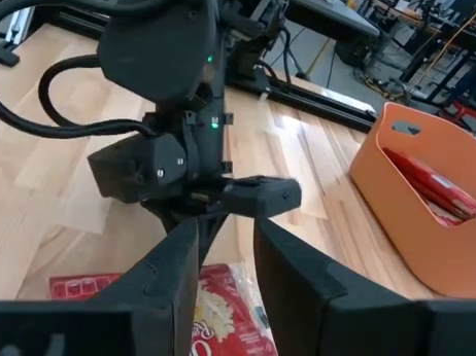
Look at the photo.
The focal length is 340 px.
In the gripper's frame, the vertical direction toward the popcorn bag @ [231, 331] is down.
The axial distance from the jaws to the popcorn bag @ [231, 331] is 0.116 m.
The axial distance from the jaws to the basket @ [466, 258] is 0.209 m.
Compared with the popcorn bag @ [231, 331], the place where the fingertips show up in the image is higher.
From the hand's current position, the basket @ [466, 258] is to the right.
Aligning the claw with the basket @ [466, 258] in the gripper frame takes 0.280 m right and 0.158 m down.
